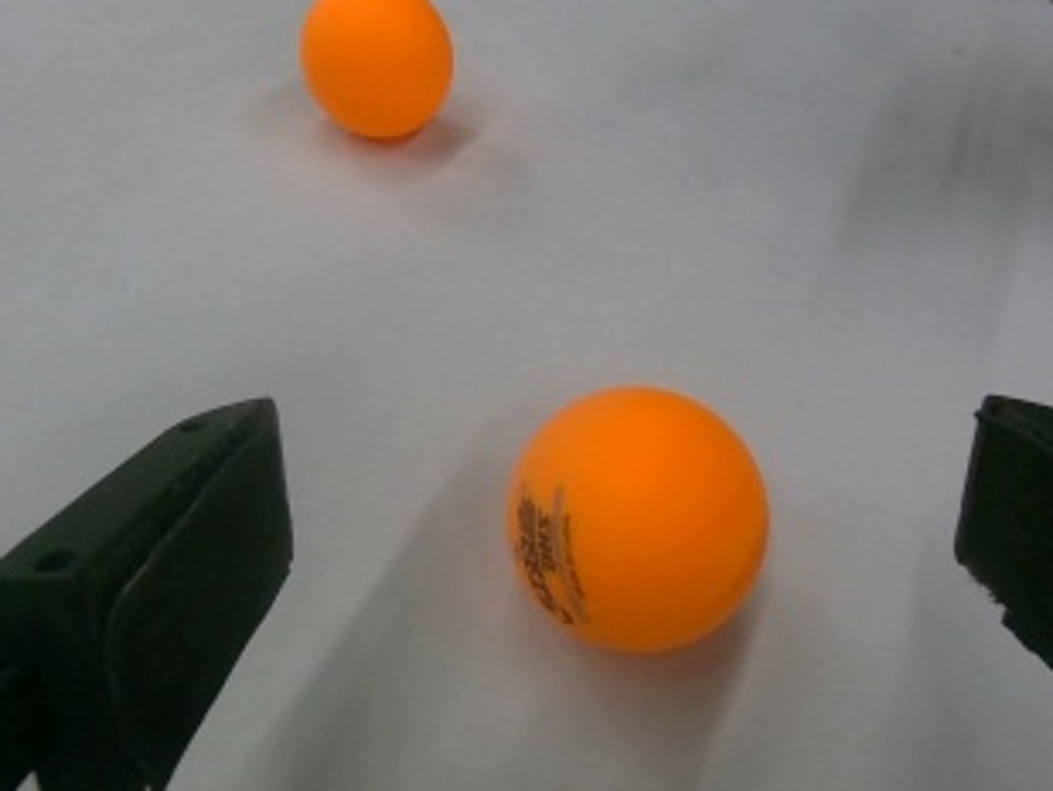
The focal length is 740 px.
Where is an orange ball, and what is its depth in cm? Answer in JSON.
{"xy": [638, 519], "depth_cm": 9.7}
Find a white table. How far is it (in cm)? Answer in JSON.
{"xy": [775, 230], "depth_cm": 20.3}
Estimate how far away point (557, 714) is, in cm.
11.5
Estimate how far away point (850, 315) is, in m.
0.18
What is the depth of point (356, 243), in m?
0.18
